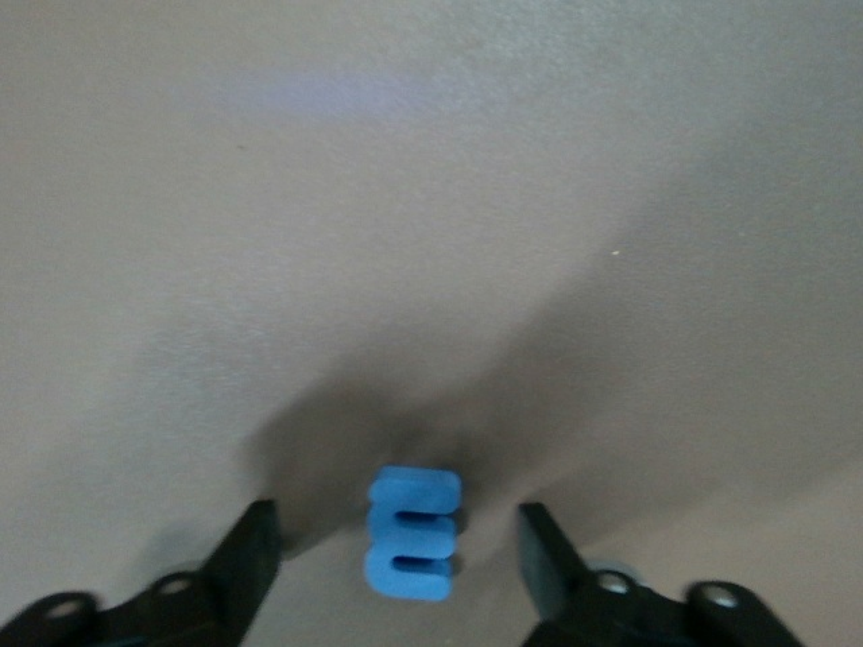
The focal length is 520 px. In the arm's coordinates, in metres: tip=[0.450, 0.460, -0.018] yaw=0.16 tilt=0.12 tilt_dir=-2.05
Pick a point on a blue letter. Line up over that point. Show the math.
Blue letter: at (411, 531)
Where the gripper would land: (400, 515)
Offset right in the image: about 0.006 m
Offset up in the image: about 0.010 m (measured parallel to the ground, though from here the point appears below the landing spot)
Image right, in the arm's axes = (cos(yaw), sin(yaw)) = (cos(0.16), sin(0.16)) = (0.987, 0.159)
Image up, in the arm's axes = (-sin(yaw), cos(yaw)) = (-0.159, 0.987)
Move = offset right * image right + offset up * image up = 0.006 * (0.987, 0.159) + 0.010 * (-0.159, 0.987) = (0.004, 0.011) m
Goal = tip + move = (0.450, 0.460) + (0.004, 0.011) = (0.454, 0.471) m
Length of the move = sqrt(0.004^2 + 0.011^2) = 0.012 m
Lined up to begin with (within 0.02 m)? 0.012 < 0.02, so yes
